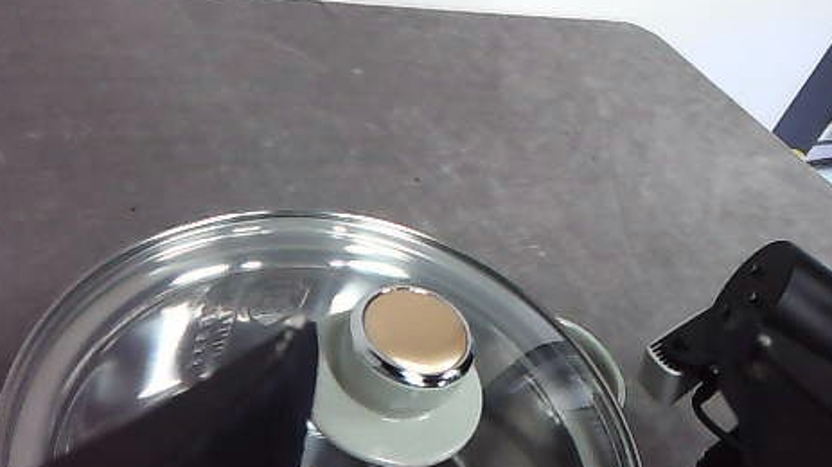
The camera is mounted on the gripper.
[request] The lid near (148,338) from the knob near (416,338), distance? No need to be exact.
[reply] 11 centimetres
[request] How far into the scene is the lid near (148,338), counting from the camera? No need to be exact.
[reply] 32 centimetres
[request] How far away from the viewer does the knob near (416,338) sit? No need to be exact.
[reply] 28 centimetres
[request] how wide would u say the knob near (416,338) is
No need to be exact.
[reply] 4 centimetres
